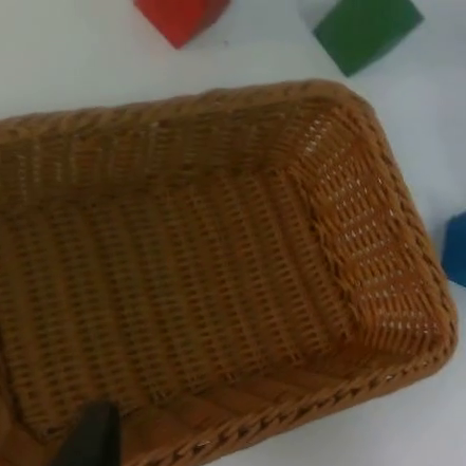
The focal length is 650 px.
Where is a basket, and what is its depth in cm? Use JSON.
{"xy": [211, 263], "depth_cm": 41.0}
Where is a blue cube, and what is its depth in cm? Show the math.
Location: (453, 248)
Edge pixels: (456, 217), (456, 282)
Span in pixels = 282 − 217 = 65 px
Real span ≈ 5.1 cm
Depth = focal length × real span ÷ span in pixels = 650 × 5.1 ÷ 65 = 51.0 cm
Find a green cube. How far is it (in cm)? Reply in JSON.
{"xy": [359, 31], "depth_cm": 48.8}
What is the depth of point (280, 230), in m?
0.434
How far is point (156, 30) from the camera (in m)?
0.471
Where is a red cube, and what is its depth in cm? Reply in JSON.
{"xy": [179, 20], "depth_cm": 45.2}
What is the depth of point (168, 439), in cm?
31.9
